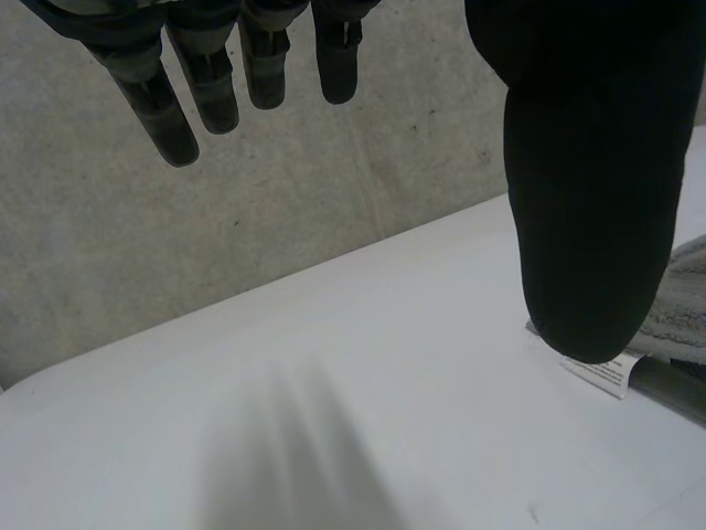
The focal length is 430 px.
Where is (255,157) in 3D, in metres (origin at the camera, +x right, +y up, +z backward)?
(-0.139, 0.157, -0.611)

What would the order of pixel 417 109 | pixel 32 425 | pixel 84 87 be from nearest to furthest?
1. pixel 32 425
2. pixel 84 87
3. pixel 417 109

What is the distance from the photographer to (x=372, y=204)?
2.234 feet

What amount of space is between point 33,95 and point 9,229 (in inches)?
6.51

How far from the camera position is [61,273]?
1.840 ft

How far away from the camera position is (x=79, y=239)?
0.560 metres

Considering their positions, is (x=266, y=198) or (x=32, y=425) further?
(x=266, y=198)

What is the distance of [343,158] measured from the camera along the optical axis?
652 millimetres

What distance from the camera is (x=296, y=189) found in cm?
63.8

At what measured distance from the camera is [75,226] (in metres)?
0.555

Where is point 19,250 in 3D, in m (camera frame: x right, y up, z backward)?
(-0.422, 0.023, -0.541)

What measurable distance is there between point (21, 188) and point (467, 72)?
2.126 feet

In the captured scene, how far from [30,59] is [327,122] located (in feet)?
1.201

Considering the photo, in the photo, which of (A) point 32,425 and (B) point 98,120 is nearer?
(A) point 32,425

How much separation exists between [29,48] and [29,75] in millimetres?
31

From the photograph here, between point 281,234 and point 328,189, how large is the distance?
0.097 metres

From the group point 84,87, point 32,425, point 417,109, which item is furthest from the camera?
point 417,109

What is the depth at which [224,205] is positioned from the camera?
0.610 metres

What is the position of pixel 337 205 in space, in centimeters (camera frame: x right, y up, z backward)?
(-2.6, 9.6, -66.3)

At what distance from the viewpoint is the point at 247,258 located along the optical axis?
636 mm

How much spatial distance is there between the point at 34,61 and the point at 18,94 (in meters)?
0.044

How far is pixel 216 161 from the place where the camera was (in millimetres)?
595

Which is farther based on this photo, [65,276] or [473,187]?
[473,187]
